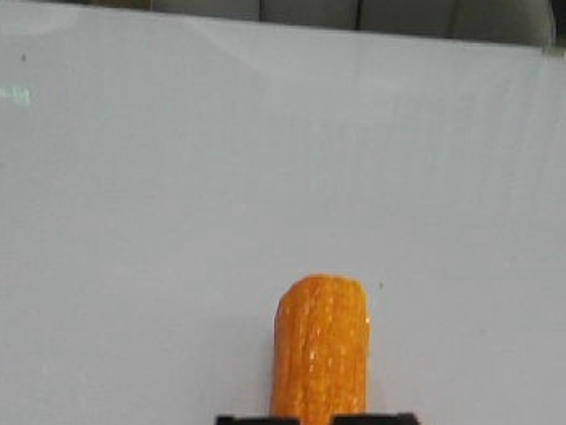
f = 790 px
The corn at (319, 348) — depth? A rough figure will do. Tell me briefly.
About 0.32 m.
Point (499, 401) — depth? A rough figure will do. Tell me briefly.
About 0.37 m.
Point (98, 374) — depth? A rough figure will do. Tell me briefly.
About 0.37 m.
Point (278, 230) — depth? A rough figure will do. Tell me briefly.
About 0.50 m.
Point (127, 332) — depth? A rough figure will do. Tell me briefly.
About 0.40 m.
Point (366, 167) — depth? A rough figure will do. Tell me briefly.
About 0.58 m.
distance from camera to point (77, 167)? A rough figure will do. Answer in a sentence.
It's 0.55 m away.
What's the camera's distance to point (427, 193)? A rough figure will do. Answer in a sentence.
I'd estimate 0.55 m.
